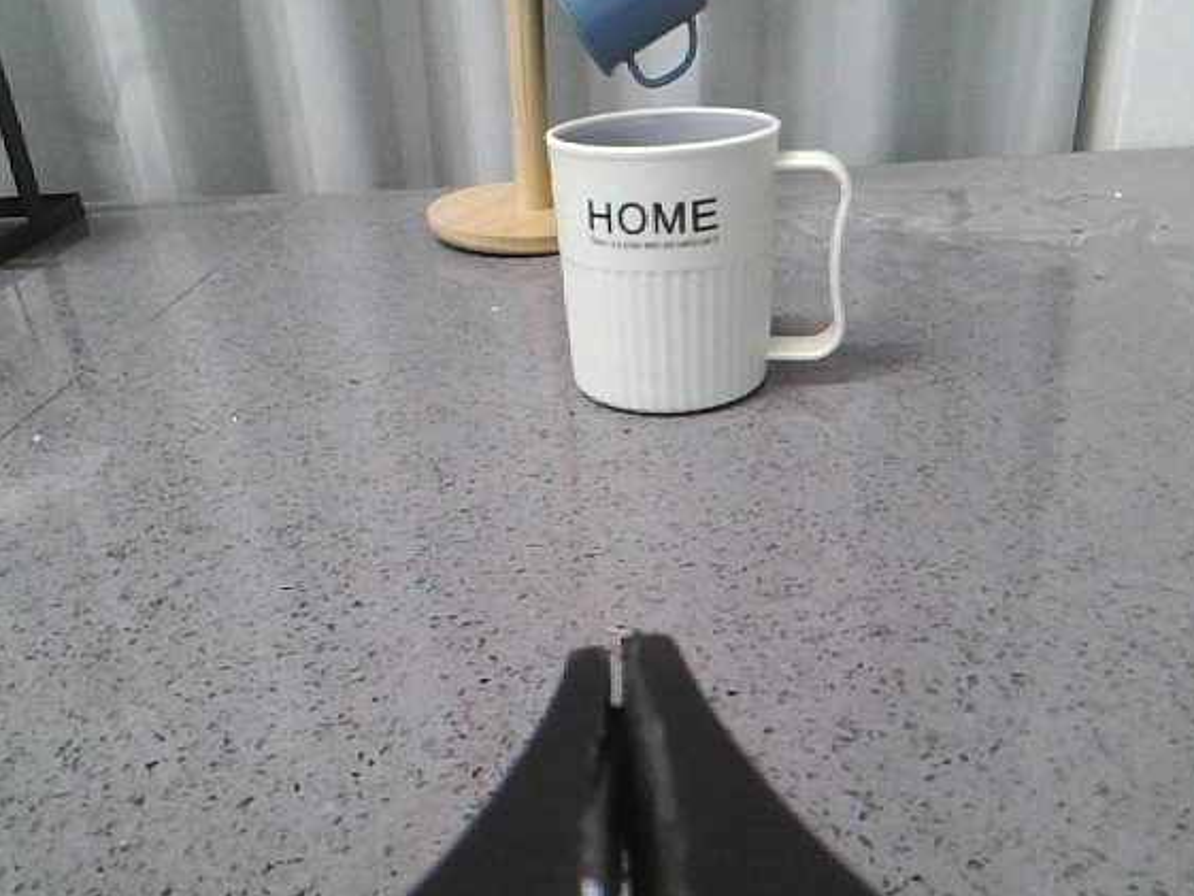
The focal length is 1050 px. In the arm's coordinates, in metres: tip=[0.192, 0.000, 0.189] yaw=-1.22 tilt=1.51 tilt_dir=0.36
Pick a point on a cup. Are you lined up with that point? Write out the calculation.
Cup: pixel (665, 267)
Where the gripper would land if it went straight down: below the picture
Error right in the picture ≈ 0.015 m
Error up in the picture ≈ 0.260 m
Picture right, in the arm's axes = (cos(yaw), sin(yaw)) = (cos(-1.22), sin(-1.22)) = (0.344, -0.939)
Picture up, in the arm's axes = (-sin(yaw), cos(yaw)) = (0.939, 0.344)
Move = error right × picture right + error up × picture up = 0.015 × (0.344, -0.939) + 0.260 × (0.939, 0.344) = (0.249, 0.075) m
New position = tip + move = (0.192, 0.000) + (0.249, 0.075) = (0.441, 0.075) m
Distance to move = √(0.249² + 0.075²) = 0.260 m
Lined up (within 0.02 m)? 0.260 ≥ 0.02, so no
